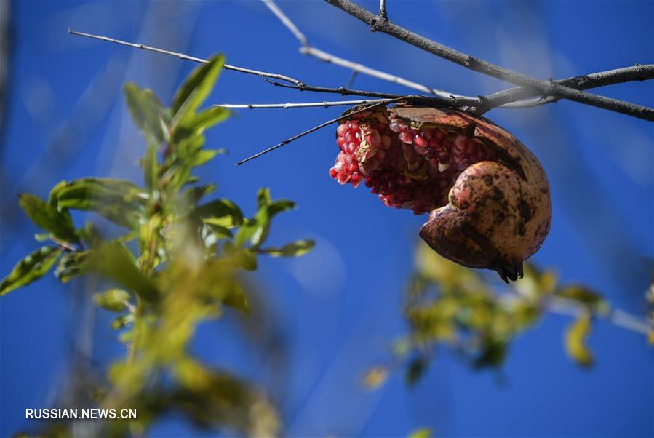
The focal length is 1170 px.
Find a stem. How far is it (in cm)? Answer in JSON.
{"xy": [301, 105], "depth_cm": 46.4}
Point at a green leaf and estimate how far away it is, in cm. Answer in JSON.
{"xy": [102, 198], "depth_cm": 51.7}
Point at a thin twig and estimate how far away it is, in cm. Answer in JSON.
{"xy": [190, 57], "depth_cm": 49.9}
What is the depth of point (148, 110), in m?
0.544
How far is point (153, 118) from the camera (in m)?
0.544
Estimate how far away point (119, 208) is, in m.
0.534
